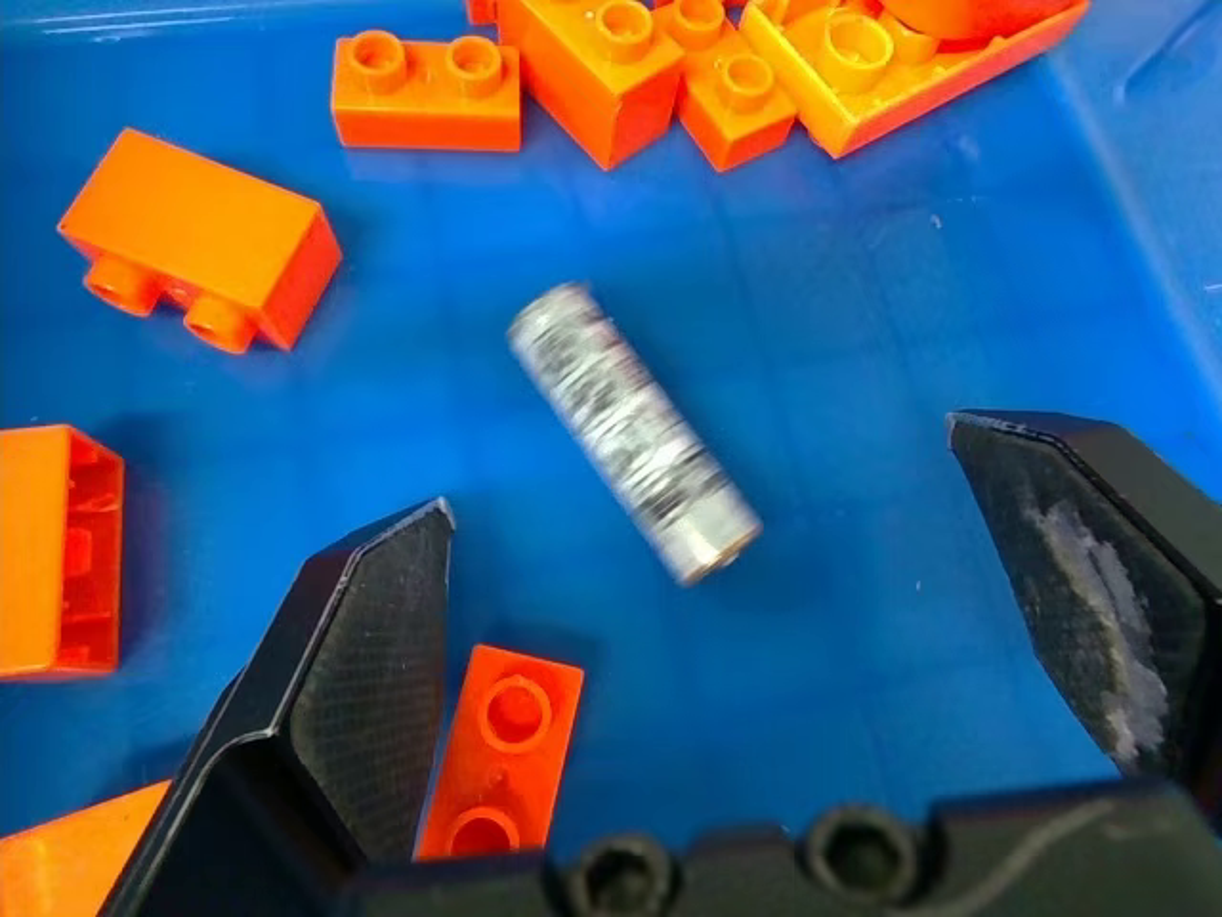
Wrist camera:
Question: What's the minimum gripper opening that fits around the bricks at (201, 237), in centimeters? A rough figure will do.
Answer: 2cm

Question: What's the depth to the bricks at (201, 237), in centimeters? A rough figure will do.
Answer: 11cm

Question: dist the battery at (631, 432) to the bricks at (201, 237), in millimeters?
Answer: 71mm

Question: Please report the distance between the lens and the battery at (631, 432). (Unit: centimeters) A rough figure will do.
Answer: 11cm

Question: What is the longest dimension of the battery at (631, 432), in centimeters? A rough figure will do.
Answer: 5cm

